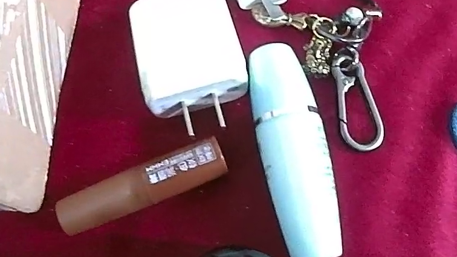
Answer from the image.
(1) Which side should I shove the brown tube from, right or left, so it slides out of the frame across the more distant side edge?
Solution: Left
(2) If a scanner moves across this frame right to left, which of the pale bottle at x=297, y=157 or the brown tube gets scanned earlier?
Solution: The pale bottle
